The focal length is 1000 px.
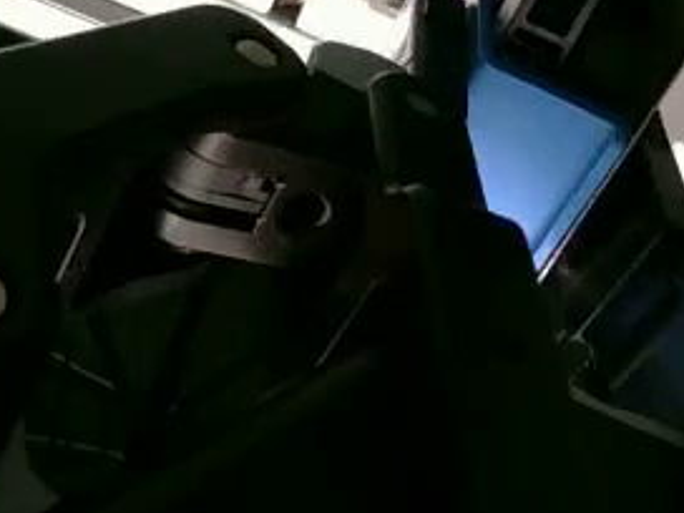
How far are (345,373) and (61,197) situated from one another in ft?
0.092

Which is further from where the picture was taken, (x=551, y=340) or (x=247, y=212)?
(x=247, y=212)

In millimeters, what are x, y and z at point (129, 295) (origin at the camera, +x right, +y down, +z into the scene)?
(-20, 4, 100)

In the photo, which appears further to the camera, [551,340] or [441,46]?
[441,46]

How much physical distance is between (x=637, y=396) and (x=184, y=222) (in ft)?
0.182

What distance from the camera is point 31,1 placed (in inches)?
11.38

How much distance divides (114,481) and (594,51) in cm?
7.5

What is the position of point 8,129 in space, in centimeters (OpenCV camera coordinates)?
(-2.7, -1.1, 8.5)

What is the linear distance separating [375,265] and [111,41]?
1.37 inches

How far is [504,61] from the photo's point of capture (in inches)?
4.71

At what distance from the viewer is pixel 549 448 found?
0.245ft

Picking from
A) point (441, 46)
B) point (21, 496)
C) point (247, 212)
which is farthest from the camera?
point (441, 46)

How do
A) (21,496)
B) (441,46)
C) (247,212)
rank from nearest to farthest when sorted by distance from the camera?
(21,496) < (247,212) < (441,46)

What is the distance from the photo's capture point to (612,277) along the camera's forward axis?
12.9 centimetres

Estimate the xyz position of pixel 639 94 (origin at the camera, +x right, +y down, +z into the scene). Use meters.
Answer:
(0.036, -0.020, 0.117)

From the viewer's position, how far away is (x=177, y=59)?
0.102 m

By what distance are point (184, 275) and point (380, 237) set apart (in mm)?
22

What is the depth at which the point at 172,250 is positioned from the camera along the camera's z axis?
0.106 metres

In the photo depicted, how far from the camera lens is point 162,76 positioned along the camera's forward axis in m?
0.099

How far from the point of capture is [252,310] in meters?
0.107

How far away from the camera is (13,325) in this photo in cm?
7.0
